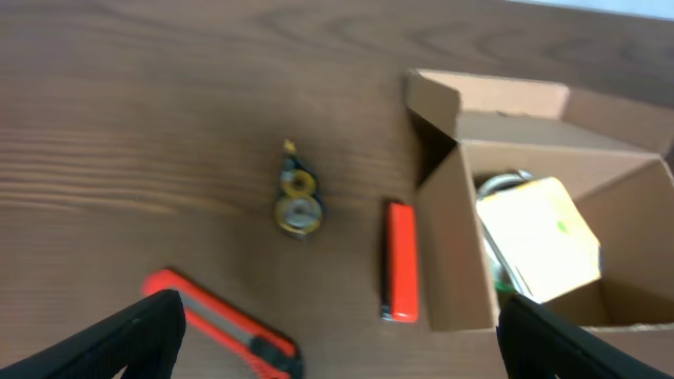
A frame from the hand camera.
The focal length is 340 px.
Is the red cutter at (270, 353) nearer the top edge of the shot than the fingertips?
no
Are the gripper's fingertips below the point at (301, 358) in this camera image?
no
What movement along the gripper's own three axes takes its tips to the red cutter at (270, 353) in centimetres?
left: 5.3 centimeters; down: 15.4 centimeters; forward: 10.8 centimeters
